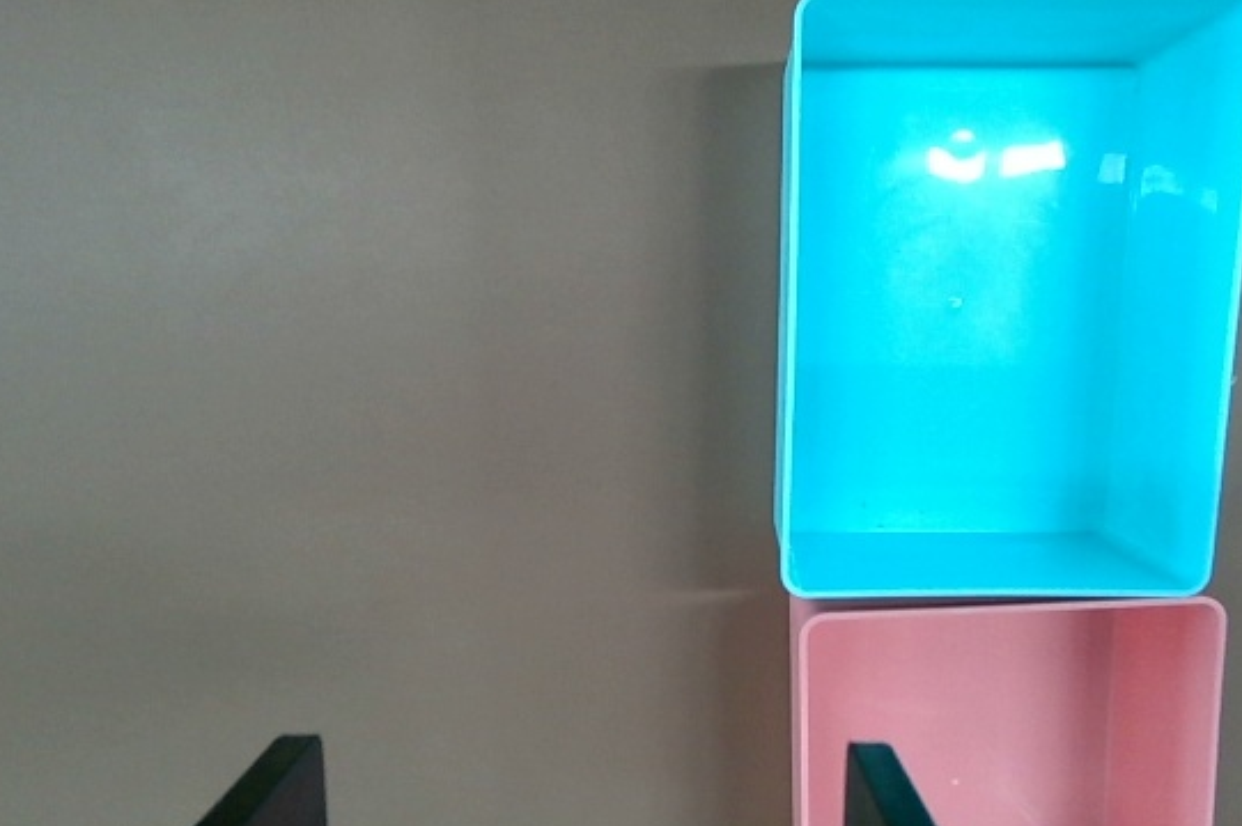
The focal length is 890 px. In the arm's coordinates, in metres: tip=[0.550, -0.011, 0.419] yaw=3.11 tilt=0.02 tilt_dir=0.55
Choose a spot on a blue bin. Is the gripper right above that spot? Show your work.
Blue bin: pixel (1013, 565)
Going straight down, the gripper lands at: (639, 448)
Offset right in the image ≈ 0.224 m
Offset up in the image ≈ -0.066 m
Image right, in the arm's axes = (cos(yaw), sin(yaw)) = (cos(3.11), sin(3.11)) = (-1.000, 0.032)
Image up, in the arm's axes = (-sin(yaw), cos(yaw)) = (-0.032, -1.000)
Move = offset right · image right + offset up · image up = 0.224 · (-1.000, 0.032) + (-0.066) · (-0.032, -1.000) = (-0.222, 0.073) m
New position = tip + move = (0.550, -0.011) + (-0.222, 0.073) = (0.328, 0.062) m
Distance to move = √((-0.222)² + 0.073²) = 0.234 m
Lined up (within 0.02 m)? 0.234 ≥ 0.02, so no
